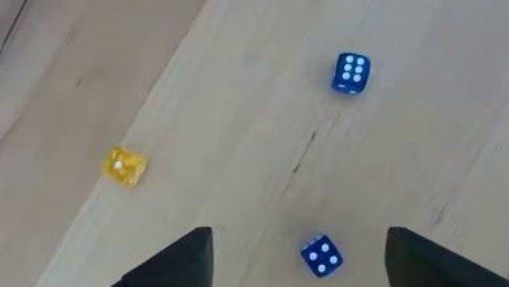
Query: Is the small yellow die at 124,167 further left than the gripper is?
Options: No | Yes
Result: Yes
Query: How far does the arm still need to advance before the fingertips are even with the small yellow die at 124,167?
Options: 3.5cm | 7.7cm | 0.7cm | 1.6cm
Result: 7.7cm
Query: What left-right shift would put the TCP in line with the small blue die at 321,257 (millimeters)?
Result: right by 17mm
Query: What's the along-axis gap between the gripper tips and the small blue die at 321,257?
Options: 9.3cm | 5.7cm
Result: 5.7cm
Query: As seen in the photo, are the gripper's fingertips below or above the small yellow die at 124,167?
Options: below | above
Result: below
